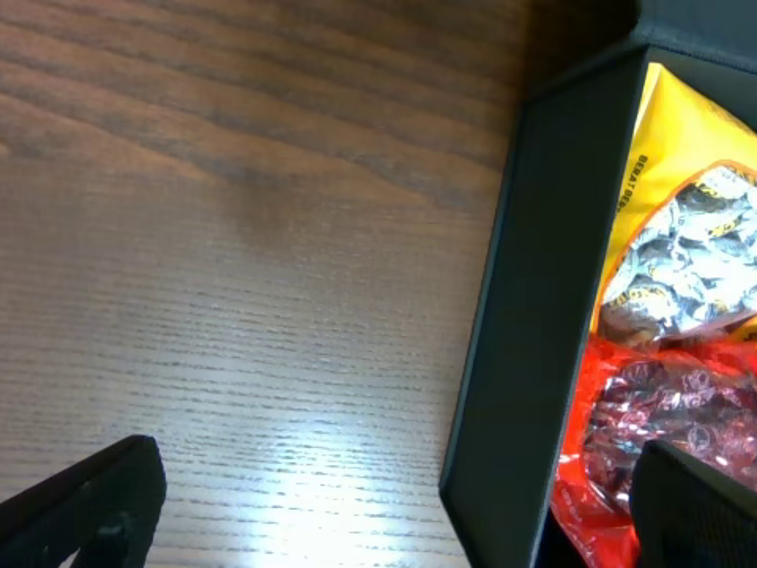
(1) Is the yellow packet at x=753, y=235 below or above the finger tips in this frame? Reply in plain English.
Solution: The yellow packet at x=753, y=235 appears above the finger tips in the frame.
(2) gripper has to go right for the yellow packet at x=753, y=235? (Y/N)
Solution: Y
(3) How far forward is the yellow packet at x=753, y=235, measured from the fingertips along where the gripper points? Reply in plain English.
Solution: Counting only the direction the gripper points, the yellow packet at x=753, y=235 is ahead of the jaw tips by 88 millimeters.
